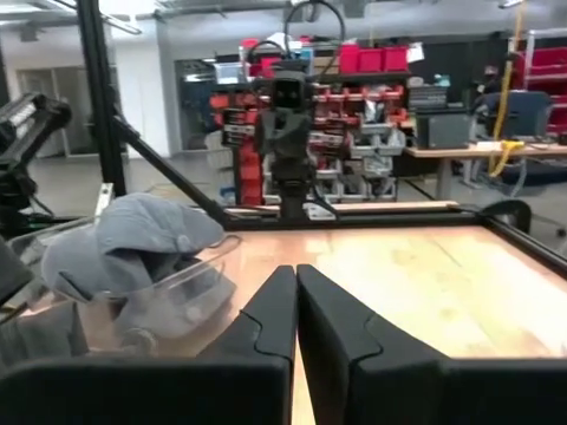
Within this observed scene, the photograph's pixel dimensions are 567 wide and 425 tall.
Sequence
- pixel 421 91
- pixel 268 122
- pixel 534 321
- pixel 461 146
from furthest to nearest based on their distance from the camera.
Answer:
pixel 421 91
pixel 461 146
pixel 268 122
pixel 534 321

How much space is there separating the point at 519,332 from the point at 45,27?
18.410ft

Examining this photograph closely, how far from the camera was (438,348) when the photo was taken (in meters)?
0.39

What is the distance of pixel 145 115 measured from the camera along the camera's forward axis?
4.97 meters

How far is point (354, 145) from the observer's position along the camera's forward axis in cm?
234.2

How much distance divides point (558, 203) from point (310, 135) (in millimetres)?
3496

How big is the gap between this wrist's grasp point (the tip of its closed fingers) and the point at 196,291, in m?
0.28

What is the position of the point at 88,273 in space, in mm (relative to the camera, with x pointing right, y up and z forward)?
(-195, -61, 363)

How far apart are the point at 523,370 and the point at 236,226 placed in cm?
74.9

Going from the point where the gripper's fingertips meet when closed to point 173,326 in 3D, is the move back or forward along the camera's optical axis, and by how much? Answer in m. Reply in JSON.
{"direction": "forward", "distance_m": 0.249}

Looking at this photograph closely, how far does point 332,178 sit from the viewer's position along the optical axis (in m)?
2.43

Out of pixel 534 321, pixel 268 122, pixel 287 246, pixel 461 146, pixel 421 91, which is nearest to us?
pixel 534 321

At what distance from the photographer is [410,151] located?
7.557ft

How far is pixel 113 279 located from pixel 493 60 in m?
5.22

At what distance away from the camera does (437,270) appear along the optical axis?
0.57 metres

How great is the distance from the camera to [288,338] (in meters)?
0.06

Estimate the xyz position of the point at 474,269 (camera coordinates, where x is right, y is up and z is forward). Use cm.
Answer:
(27.7, -8.4, 57.2)

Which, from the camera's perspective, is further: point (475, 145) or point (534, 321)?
point (475, 145)

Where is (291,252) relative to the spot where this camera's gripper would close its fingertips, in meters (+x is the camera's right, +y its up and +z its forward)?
(0.010, -0.049, 0.548)

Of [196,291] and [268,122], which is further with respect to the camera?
[268,122]

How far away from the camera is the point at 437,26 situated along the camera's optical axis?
15.285 ft

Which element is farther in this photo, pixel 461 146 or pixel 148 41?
pixel 148 41

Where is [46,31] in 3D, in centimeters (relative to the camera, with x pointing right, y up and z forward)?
(-289.7, 222.2, 441.3)

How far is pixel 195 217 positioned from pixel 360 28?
4.95 metres

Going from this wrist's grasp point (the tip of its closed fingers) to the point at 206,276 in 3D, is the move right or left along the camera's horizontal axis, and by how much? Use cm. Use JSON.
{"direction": "left", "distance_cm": 8.1}

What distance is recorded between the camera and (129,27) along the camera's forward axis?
4767 mm

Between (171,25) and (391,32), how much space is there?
2764 mm
